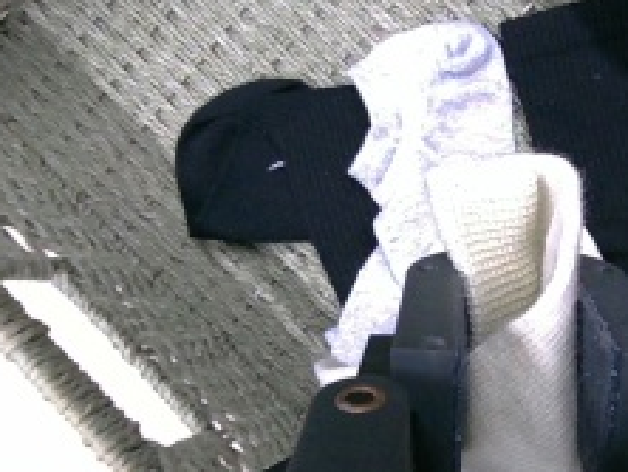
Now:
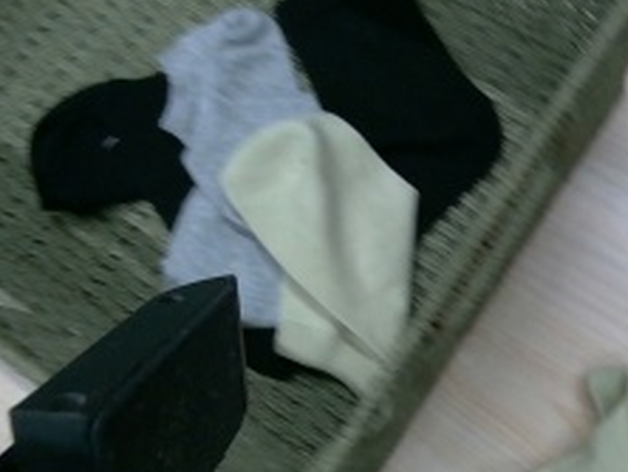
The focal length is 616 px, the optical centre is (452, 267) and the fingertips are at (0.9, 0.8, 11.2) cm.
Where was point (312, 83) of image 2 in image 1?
[532, 139]
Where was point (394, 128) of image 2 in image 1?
[627, 229]
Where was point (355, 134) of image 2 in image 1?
[579, 214]
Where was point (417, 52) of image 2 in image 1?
out of view
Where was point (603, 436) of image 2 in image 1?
out of view
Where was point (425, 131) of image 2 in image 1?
out of view
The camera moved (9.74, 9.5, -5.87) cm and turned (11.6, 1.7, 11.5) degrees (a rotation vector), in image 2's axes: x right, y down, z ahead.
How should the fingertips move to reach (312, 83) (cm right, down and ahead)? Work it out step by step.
Match in image 1: (532, 139)
Lens distortion: small
Corrected for the turn = (532, 139) rotated by (-11.6, -1.7, -11.5) degrees = (498, 254)
Shift in x = 498 - 312 = 186 px
Pixels from centre = 498 - 452 = 46 px
Depth = (focal length * move right - pixels from centre * move ahead) / shift = (616 * 9.74 - 46 * (-5.87)) / 186 = (5999.84 - (-270.02)) / 186 = 6269.86 / 186 = 33.7 cm
Right of the camera = (x - centre x) * depth / focal length = (312 - 452) * 33.7 / 616 = -7.7 cm
Down from the camera = (y - centre y) * depth / focal length = (83 - 267) * 33.7 / 616 = -10.1 cm
From the fingertips = (right, down, depth) - fingertips = (-7.7, -10.1, 33.7) - (0.9, 0.8, 11.2) = (-8.6, -10.9, 22.5) cm
Would the fingertips close on that exact spot? no
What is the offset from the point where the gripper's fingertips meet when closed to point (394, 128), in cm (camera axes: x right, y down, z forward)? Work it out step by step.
Match in image 1: (627, 229)
Lens distortion: small
Corrected for the turn = (627, 229) rotated by (-11.6, -1.7, -11.5) degrees = (609, 321)
Shift in x = 609 - 394 = 215 px
Pixels from centre = 609 - 452 = 157 px
Depth = (focal length * move right - pixels from centre * move ahead) / shift = (616 * 9.74 - 157 * (-5.87)) / 215 = (5999.84 - (-921.59)) / 215 = 6921.43 / 215 = 32.2 cm
Right of the camera = (x - centre x) * depth / focal length = (394 - 452) * 32.2 / 616 = -3.0 cm
Down from the camera = (y - centre y) * depth / focal length = (128 - 267) * 32.2 / 616 = -7.3 cm
From the fingertips = (right, down, depth) - fingertips = (-3.0, -7.3, 32.2) - (0.9, 0.8, 11.2) = (-3.9, -8.1, 21.0) cm
Would the fingertips close on that exact spot? no
